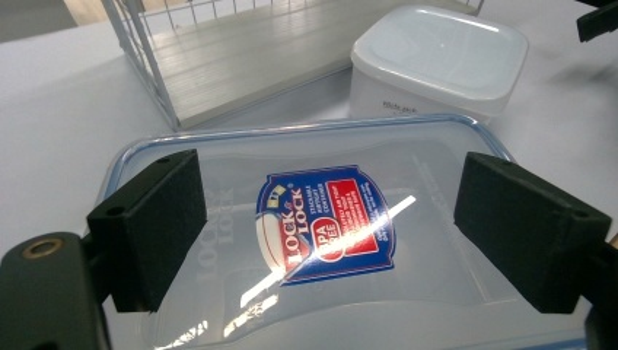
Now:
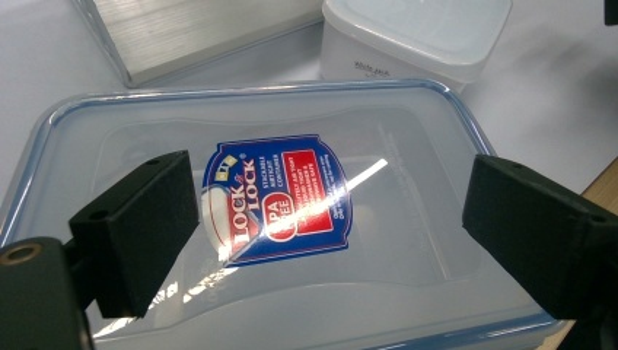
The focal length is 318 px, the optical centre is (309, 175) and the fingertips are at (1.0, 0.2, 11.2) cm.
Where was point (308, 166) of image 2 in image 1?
[350, 194]
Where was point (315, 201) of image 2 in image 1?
[360, 225]
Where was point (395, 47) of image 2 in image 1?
[419, 86]
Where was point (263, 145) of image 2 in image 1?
[308, 175]
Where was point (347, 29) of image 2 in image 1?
[372, 72]
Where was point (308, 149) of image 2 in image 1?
[349, 178]
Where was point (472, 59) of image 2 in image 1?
[496, 94]
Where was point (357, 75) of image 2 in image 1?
[386, 113]
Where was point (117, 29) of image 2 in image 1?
[168, 83]
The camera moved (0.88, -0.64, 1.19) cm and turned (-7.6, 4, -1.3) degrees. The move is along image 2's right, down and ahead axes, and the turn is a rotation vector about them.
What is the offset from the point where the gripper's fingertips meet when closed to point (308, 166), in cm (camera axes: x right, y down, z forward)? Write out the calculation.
Match in image 1: (350, 194)
Lens distortion: small
Corrected for the turn = (350, 194) rotated by (7.6, -4, 1.3) degrees = (328, 152)
Shift in x = 328 - 308 = 20 px
Pixels from centre = 328 - 309 = 19 px
Depth = (focal length * move right - pixels from centre * move ahead) / shift = (318 * 0.88 - 19 * 1.19) / 20 = (279.84 - 22.61) / 20 = 257.23 / 20 = 12.9 cm
Right of the camera = (x - centre x) * depth / focal length = (308 - 309) * 12.9 / 318 = 0.0 cm
Down from the camera = (y - centre y) * depth / focal length = (166 - 175) * 12.9 / 318 = -0.4 cm
From the fingertips = (right, down, depth) - fingertips = (0.0, -0.4, 12.9) - (1.0, 0.2, 11.2) = (-1.0, -0.6, 1.7) cm
Between the fingers? no
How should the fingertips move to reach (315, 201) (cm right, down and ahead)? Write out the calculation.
Match in image 1: (360, 225)
Lens distortion: small
Corrected for the turn = (360, 225) rotated by (7.6, -4, 1.3) degrees = (336, 183)
Shift in x = 336 - 315 = 21 px
Pixels from centre = 336 - 309 = 27 px
Depth = (focal length * move right - pixels from centre * move ahead) / shift = (318 * 0.88 - 27 * 1.19) / 21 = (279.84 - 32.13) / 21 = 247.71 / 21 = 11.8 cm
Right of the camera = (x - centre x) * depth / focal length = (315 - 309) * 11.8 / 318 = 0.2 cm
Down from the camera = (y - centre y) * depth / focal length = (201 - 175) * 11.8 / 318 = 1.0 cm
From the fingertips = (right, down, depth) - fingertips = (0.2, 1.0, 11.8) - (1.0, 0.2, 11.2) = (-0.8, 0.8, 0.6) cm
Between the fingers? yes
